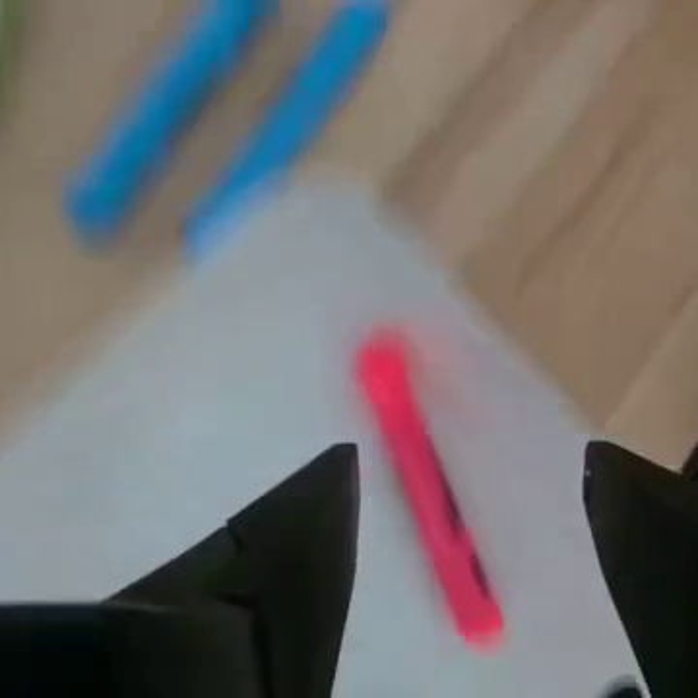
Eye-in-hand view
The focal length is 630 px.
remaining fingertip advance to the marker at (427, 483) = 115 millimetres
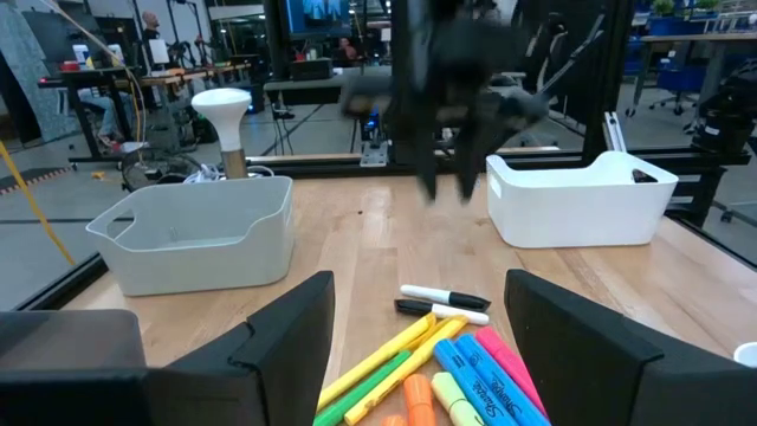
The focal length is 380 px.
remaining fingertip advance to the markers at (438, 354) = 144 millimetres
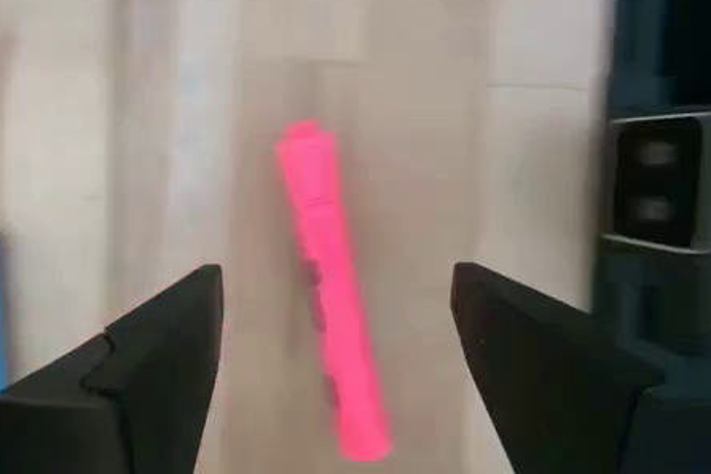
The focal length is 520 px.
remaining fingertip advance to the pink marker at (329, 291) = 72 millimetres
